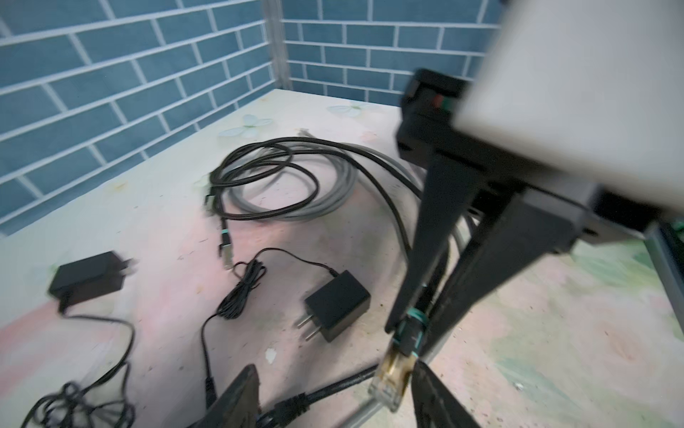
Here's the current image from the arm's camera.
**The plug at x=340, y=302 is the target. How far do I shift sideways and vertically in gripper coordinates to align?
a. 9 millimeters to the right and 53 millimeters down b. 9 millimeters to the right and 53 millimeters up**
a

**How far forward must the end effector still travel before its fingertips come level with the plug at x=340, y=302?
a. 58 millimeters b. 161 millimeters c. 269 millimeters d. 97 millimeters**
d

